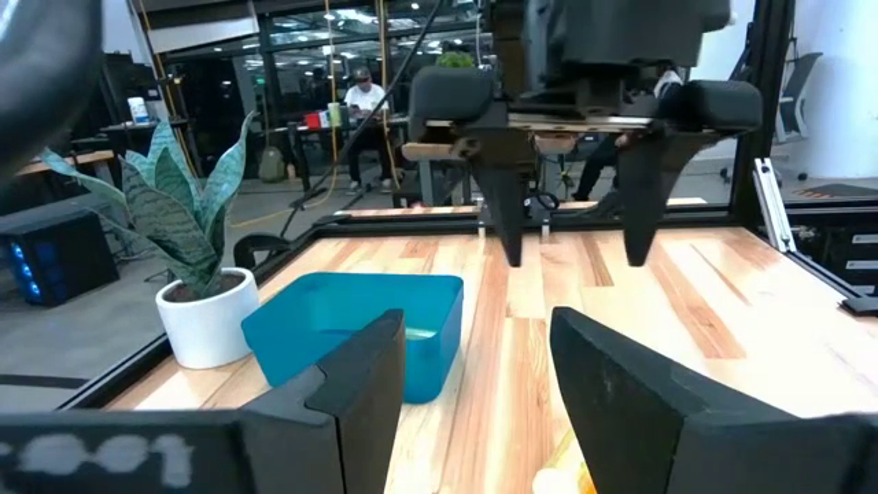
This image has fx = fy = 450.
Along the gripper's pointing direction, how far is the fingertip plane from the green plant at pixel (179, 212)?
28.2 centimeters

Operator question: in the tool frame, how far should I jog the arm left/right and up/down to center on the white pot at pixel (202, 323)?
left by 24.8 centimeters, down by 16.0 centimeters

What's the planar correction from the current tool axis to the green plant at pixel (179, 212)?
left by 24.4 centimeters, down by 4.5 centimeters

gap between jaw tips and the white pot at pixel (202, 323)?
41.3 centimeters

